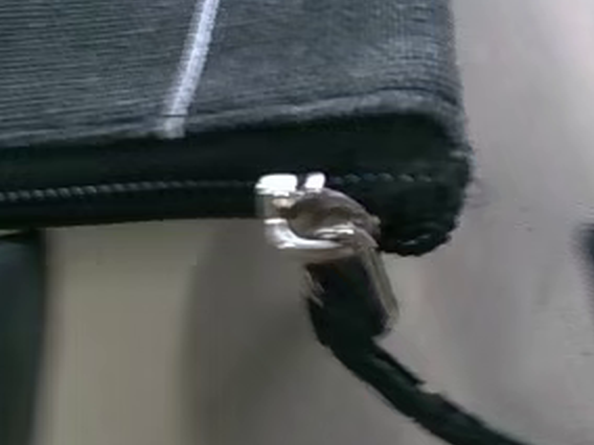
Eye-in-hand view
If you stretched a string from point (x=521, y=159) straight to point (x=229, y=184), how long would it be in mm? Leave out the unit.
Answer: 55
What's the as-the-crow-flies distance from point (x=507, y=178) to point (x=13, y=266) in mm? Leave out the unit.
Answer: 78
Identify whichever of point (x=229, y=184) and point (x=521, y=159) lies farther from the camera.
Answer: point (x=521, y=159)
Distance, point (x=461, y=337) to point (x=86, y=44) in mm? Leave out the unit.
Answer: 66
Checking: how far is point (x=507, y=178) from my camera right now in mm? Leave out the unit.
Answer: 130
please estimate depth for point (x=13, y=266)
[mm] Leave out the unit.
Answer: 84
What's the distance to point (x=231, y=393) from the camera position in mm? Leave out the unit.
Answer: 118
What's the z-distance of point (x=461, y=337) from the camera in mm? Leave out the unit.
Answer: 118
